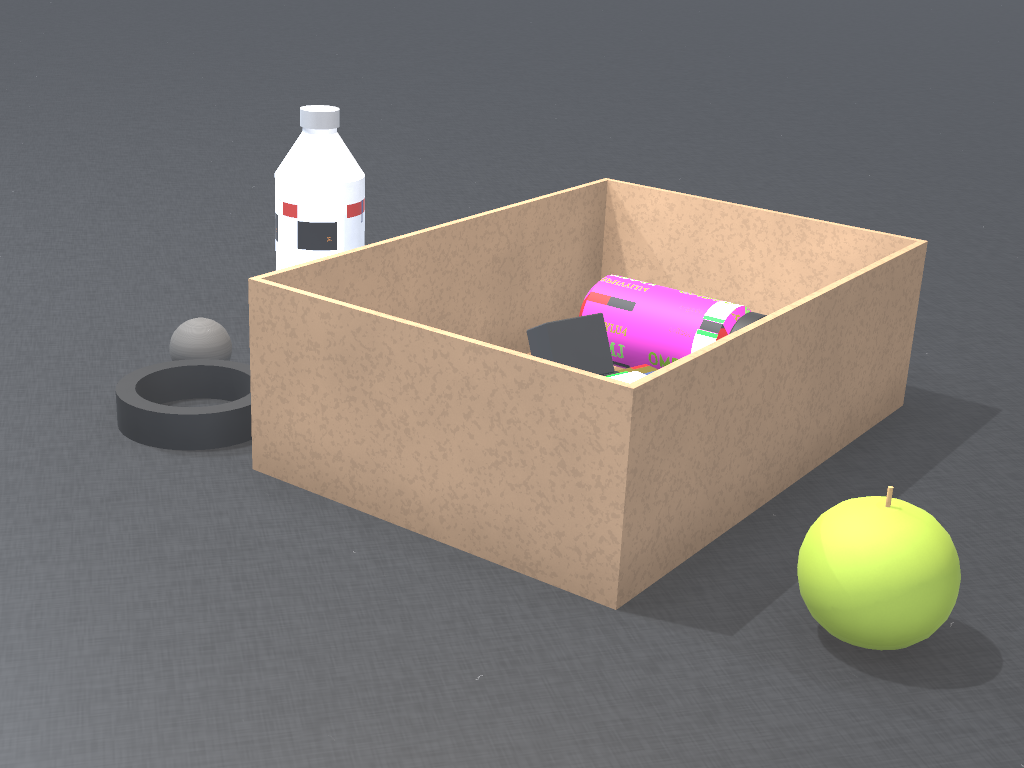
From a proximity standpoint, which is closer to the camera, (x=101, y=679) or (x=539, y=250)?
(x=101, y=679)

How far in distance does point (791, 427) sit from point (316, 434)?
0.923 feet

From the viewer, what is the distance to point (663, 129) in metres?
1.971

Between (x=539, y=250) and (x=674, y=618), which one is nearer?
(x=674, y=618)

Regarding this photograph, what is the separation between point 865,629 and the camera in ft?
2.203

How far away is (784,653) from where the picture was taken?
69.3 cm

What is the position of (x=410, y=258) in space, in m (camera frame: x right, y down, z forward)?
(-0.066, -0.082, 0.932)

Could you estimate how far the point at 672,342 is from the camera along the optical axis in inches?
37.84

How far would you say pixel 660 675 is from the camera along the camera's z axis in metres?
0.669

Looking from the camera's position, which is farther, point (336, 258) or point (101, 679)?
point (336, 258)

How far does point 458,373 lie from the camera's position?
746mm

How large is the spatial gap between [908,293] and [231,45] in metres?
1.842

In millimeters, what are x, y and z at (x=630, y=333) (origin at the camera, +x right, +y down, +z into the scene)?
(81, -35, 979)

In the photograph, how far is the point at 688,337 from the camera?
95.5 cm

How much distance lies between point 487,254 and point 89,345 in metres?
0.306

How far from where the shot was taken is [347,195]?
1083mm

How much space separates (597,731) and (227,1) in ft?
9.326

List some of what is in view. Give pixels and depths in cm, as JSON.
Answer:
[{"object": "cube", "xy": [574, 343], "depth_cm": 90.7}]
